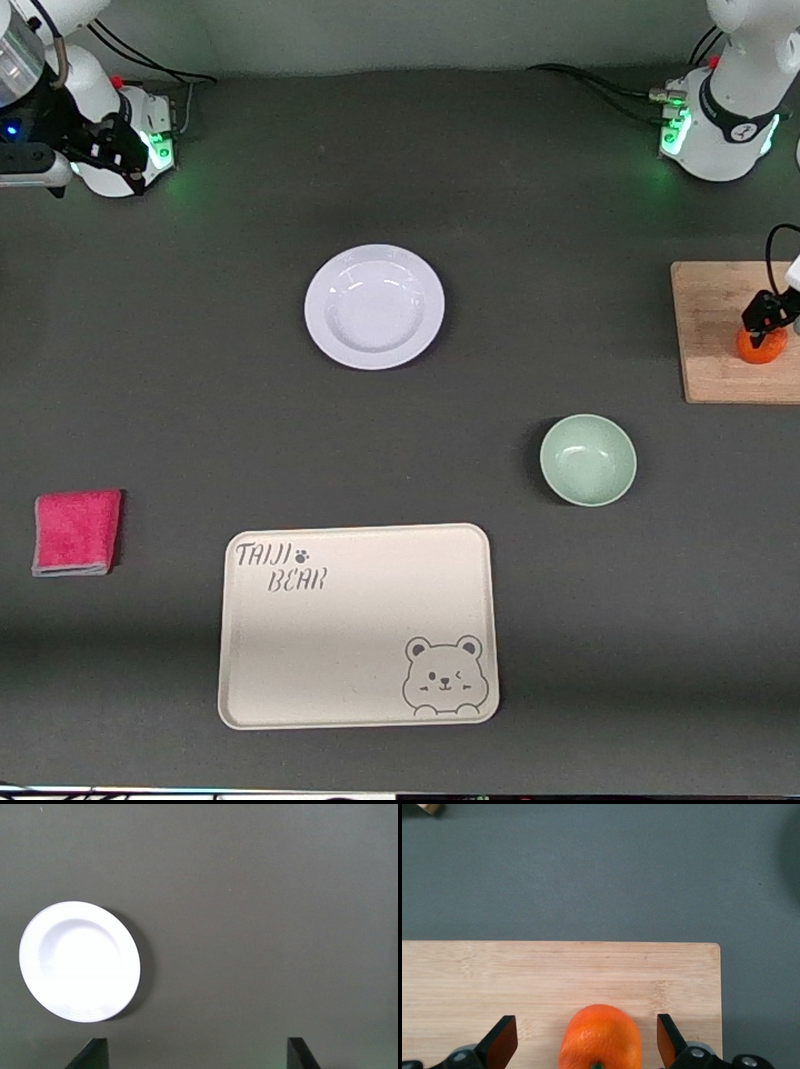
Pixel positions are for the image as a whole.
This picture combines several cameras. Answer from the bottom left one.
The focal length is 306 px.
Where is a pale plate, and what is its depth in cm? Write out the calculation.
Location: (79, 961)
Edge pixels: (34, 916), (125, 1007)
Apparent size = √((125 − 34)² + (1007 − 916)²) = 129 px
Actual size ≈ 22.3 cm
Distance = focal length × actual size / apparent size = 306 × 22.3 / 129 = 52.9 cm
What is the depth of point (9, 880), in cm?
55.2
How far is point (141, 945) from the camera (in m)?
0.558
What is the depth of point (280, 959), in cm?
54.3
